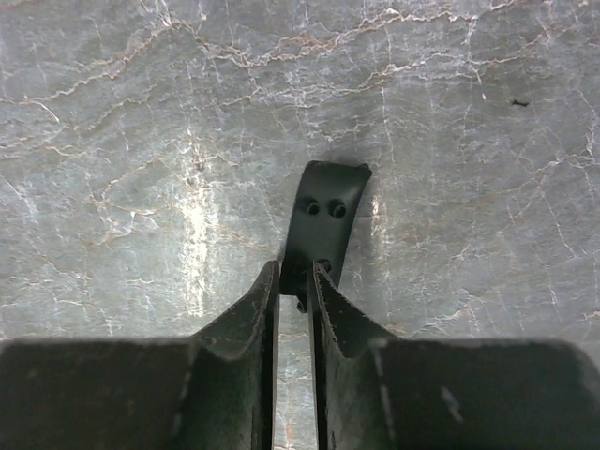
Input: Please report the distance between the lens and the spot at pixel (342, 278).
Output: About 15.7 cm.
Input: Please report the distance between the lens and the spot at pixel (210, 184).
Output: About 15.3 cm.
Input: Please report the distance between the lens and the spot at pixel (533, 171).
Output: About 14.2 cm.
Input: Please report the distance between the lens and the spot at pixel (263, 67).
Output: About 14.1 cm.
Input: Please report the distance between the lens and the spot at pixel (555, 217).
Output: About 14.5 cm.
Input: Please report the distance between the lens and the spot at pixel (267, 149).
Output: About 14.8 cm.
